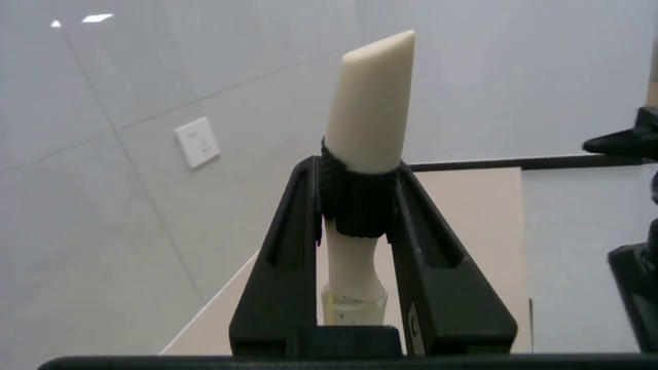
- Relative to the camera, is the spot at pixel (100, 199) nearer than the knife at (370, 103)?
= No
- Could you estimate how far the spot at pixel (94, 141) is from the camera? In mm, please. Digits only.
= 502
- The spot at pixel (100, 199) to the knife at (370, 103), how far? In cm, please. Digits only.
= 54.9
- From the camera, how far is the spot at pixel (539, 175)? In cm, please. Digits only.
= 212.8
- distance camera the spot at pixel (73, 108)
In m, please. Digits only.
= 0.476
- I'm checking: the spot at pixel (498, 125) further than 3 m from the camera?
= No
